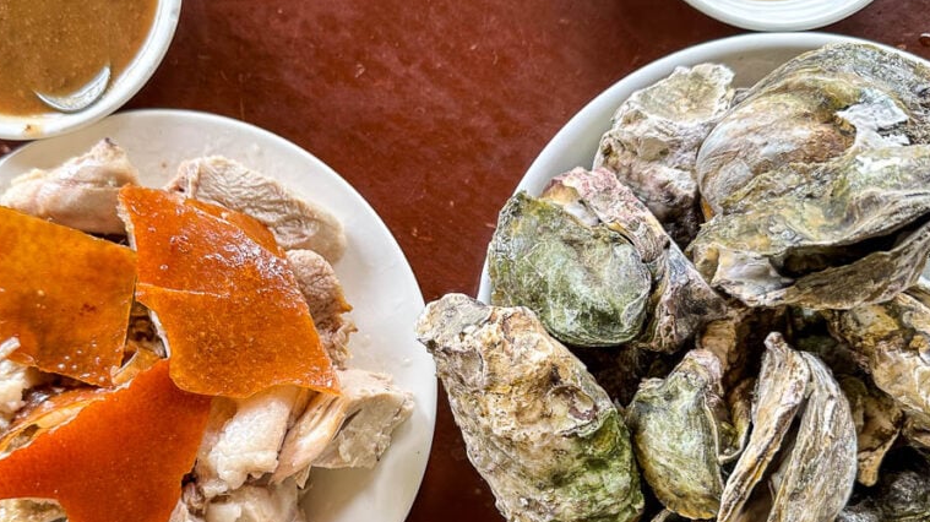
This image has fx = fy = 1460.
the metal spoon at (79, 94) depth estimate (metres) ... 0.484
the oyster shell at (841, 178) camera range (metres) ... 0.372
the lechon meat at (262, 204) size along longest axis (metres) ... 0.059
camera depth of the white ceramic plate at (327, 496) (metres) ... 0.488
